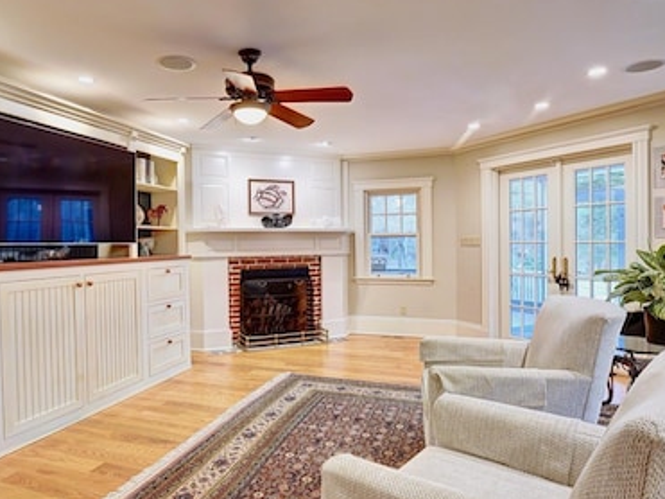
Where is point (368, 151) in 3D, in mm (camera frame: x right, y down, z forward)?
(411, -1230, 6037)

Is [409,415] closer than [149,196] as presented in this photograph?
Yes

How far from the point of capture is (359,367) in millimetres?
4581

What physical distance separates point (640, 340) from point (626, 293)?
0.32 meters

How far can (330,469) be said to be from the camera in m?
1.25

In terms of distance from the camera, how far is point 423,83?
355 cm

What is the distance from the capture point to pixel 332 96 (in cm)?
266

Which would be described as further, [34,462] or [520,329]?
[520,329]

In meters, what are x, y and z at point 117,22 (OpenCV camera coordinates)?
(-1.13, -1.18, 2.35)

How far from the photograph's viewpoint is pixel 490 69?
3329 millimetres

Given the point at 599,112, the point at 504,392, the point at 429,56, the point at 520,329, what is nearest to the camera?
the point at 504,392

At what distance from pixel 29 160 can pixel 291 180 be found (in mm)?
3316

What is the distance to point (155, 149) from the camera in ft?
14.0

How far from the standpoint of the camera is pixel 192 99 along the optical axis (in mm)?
3409

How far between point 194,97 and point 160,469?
2457 millimetres

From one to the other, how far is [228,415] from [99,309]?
1218mm

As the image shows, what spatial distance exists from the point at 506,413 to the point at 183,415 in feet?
7.57

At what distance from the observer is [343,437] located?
2.90 m

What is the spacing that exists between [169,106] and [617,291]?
11.8 feet

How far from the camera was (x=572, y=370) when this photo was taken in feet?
7.37

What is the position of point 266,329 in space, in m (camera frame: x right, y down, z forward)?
(-0.82, 0.95, 5.65)

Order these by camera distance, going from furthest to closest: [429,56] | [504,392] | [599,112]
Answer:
[599,112], [429,56], [504,392]
